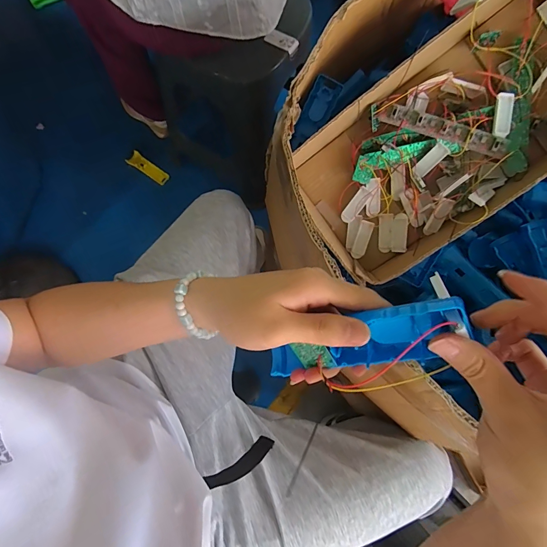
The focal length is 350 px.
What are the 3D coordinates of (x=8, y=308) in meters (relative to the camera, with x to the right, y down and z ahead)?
(-0.246, 0.032, 0.328)

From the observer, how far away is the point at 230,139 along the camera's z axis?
1110 mm

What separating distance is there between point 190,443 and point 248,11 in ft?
2.243

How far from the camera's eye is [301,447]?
1.761ft

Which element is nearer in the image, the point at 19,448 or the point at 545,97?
the point at 19,448

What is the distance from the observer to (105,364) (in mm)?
440

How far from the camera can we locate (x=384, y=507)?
490mm

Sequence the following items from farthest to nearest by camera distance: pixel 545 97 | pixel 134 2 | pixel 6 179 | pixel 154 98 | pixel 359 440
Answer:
pixel 6 179, pixel 154 98, pixel 134 2, pixel 359 440, pixel 545 97

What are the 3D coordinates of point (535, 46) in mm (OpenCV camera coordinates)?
(314, -272, 423)

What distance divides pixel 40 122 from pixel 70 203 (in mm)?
278

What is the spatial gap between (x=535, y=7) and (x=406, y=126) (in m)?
0.197

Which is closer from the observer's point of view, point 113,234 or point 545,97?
point 545,97

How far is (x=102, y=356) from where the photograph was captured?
13.67 inches

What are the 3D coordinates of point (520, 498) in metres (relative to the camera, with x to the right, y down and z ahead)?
(0.125, 0.114, 0.179)

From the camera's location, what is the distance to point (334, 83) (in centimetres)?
52.0

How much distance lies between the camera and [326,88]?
0.516 m

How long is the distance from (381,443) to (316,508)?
5.51 inches

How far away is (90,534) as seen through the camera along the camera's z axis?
0.769ft

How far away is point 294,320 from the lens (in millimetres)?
231

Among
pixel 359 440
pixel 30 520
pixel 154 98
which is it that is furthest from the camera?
pixel 154 98

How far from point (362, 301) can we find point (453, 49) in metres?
0.434

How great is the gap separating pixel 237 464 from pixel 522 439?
363 mm

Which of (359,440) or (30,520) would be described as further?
(359,440)
